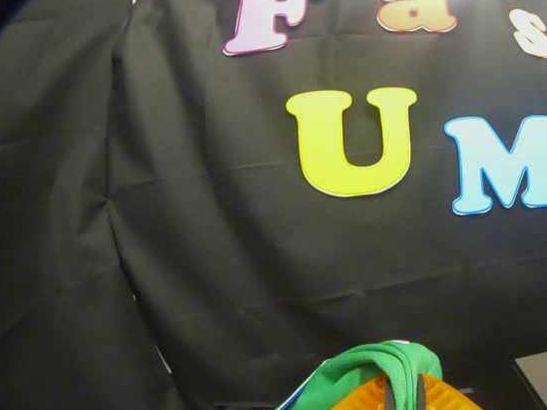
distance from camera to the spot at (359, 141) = 78.4 cm
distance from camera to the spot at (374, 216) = 78.3 cm
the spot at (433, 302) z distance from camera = 76.2 cm
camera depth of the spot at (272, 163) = 79.9 cm
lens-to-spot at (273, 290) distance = 80.8 cm
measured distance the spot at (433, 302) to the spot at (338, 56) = 80.9 cm
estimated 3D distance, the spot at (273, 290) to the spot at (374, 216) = 33.3 cm
